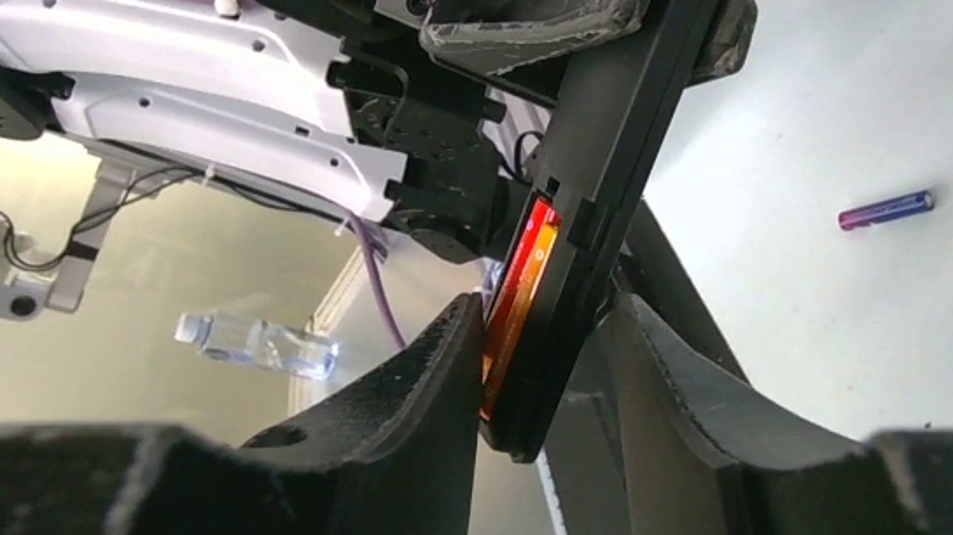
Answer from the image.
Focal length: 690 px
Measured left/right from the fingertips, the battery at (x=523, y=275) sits 5 mm to the left.
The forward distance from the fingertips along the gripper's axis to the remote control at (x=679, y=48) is 16 mm.
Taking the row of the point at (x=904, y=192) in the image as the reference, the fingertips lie below it.
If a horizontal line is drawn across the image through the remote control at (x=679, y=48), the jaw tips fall below it.
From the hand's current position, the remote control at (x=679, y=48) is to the right.
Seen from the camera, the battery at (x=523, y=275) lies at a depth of 140 mm.
